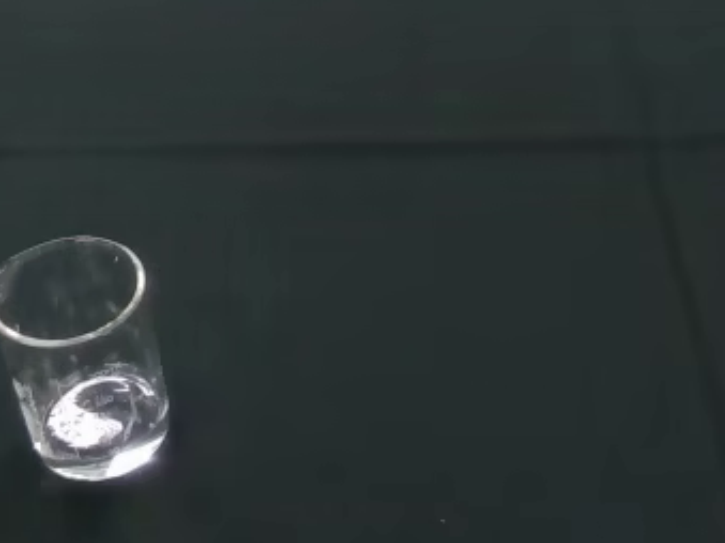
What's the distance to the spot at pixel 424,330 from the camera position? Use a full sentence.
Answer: The estimated depth of the spot at pixel 424,330 from the camera is 68.6 centimeters.
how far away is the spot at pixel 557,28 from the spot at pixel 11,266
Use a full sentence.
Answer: The segment joining the spot at pixel 11,266 and the spot at pixel 557,28 has a length of 43.9 centimeters.
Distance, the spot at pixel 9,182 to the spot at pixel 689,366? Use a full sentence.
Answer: Measured point to point, the spot at pixel 9,182 and the spot at pixel 689,366 are 40.6 centimeters apart.
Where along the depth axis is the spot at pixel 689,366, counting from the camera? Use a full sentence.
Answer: The distance from the camera to the spot at pixel 689,366 is 66.2 centimeters.
